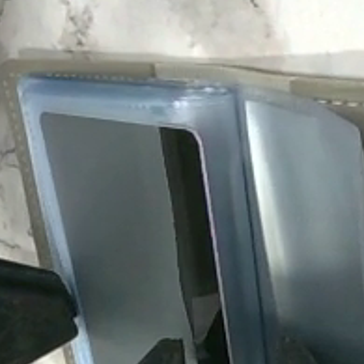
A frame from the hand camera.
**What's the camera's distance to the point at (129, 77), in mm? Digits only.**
156

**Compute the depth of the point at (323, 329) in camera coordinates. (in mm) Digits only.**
131

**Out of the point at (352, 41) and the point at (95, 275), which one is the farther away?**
point at (95, 275)

